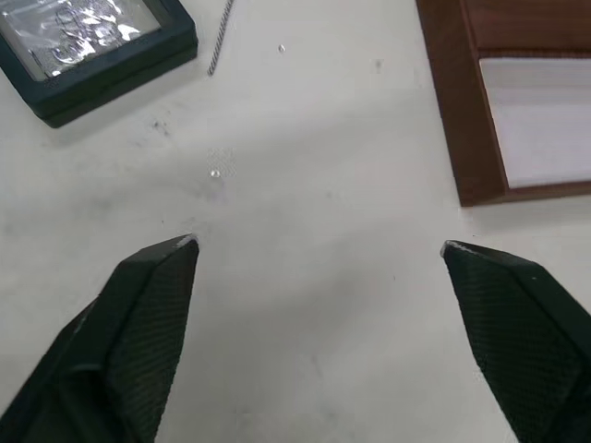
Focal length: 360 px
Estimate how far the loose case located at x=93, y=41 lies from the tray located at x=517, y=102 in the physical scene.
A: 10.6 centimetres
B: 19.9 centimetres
B: 19.9 centimetres
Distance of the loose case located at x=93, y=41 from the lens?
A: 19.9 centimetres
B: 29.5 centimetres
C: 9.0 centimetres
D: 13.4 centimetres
D: 13.4 centimetres
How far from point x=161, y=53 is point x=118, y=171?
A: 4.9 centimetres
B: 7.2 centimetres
A: 4.9 centimetres
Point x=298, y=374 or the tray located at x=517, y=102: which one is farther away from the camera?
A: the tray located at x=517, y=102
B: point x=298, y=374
A: the tray located at x=517, y=102
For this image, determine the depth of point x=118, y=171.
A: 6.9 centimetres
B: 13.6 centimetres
B: 13.6 centimetres
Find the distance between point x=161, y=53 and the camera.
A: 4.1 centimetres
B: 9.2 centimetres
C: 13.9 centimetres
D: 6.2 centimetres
C: 13.9 centimetres
